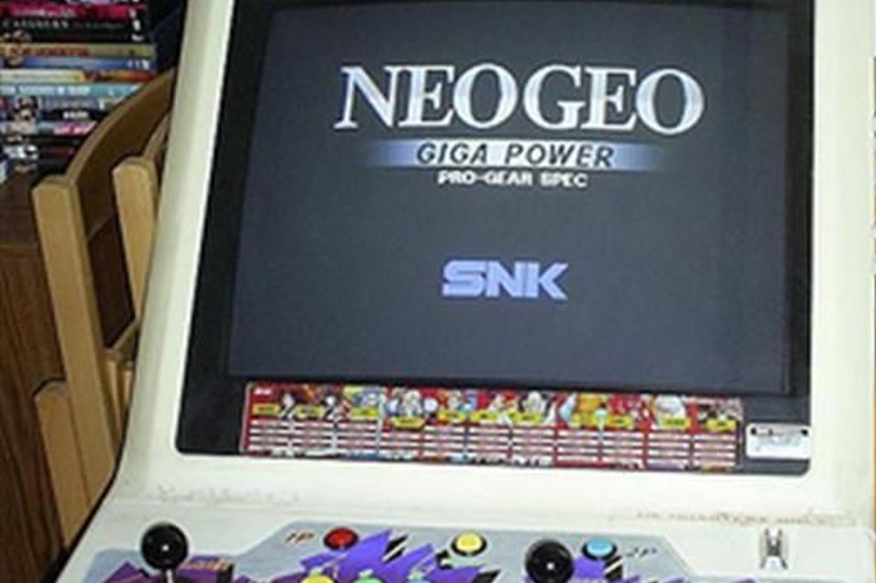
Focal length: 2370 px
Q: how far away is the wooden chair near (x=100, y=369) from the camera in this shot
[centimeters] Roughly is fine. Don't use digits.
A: Two hundred fifty-one centimetres.
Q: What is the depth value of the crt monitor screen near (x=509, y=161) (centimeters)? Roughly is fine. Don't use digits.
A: Two hundred twenty-eight centimetres.
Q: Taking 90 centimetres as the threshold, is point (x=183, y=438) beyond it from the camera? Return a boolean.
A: True
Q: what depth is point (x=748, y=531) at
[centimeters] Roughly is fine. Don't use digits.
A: Two hundred twenty centimetres.
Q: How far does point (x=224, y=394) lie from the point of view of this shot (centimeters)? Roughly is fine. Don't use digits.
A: Two hundred twenty-seven centimetres.
